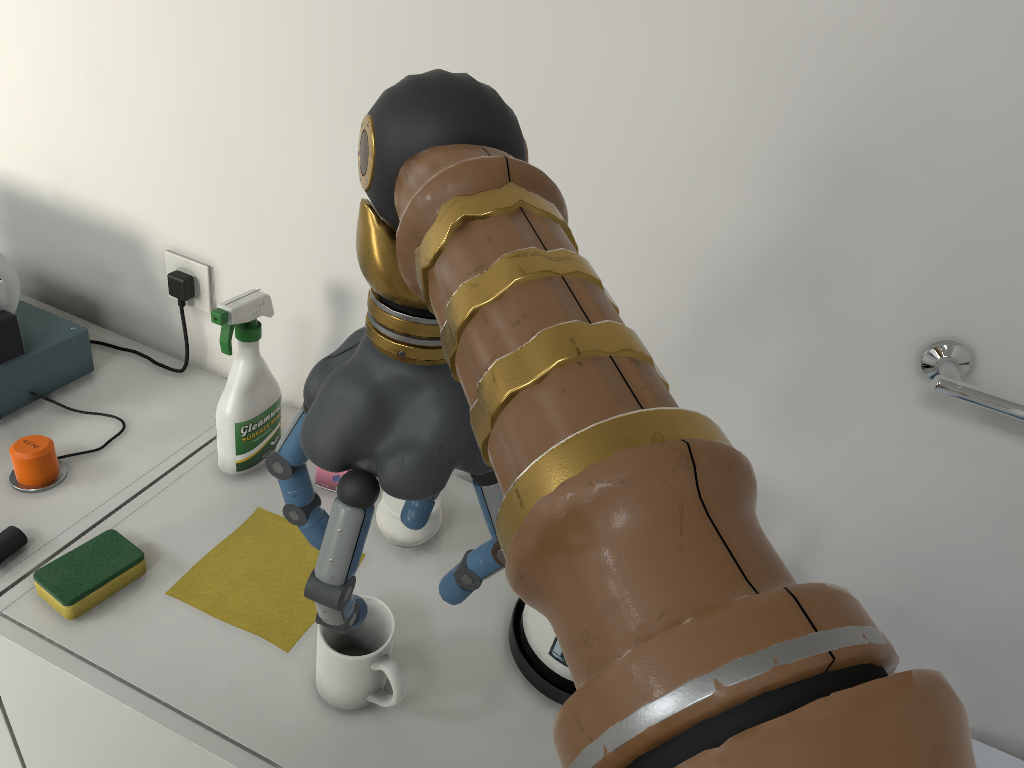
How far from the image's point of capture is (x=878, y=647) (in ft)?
0.461

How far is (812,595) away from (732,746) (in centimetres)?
3.8

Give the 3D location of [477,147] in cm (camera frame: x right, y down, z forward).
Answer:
(-1.4, -9.9, 28.8)

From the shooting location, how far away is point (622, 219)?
2.614ft

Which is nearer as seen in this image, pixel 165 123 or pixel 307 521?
pixel 307 521

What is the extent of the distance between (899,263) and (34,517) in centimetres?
105.1

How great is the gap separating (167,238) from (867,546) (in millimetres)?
1099

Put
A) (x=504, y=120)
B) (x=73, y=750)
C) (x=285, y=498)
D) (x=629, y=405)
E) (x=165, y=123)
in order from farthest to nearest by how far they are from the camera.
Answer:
(x=165, y=123)
(x=73, y=750)
(x=285, y=498)
(x=504, y=120)
(x=629, y=405)

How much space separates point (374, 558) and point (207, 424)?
14.45 inches

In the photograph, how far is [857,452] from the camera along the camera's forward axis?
823 mm

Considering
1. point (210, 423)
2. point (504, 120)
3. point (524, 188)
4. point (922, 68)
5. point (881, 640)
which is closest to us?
point (881, 640)

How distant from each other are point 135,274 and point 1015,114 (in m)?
1.193

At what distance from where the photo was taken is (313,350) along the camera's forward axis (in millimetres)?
1065

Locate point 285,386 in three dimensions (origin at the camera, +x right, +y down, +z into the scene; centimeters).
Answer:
(-37.1, 0.4, 112.4)

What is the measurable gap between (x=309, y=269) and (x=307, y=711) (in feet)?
1.919

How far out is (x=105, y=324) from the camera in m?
1.216

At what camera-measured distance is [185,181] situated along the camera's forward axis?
1.004 meters

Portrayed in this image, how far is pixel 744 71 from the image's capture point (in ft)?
2.245

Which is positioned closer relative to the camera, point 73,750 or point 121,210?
point 73,750

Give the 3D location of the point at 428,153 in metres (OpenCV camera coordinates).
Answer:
(-0.035, -0.097, 0.290)

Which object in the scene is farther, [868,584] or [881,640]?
[868,584]

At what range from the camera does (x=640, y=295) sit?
831 millimetres

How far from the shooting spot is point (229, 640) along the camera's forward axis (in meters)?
0.771
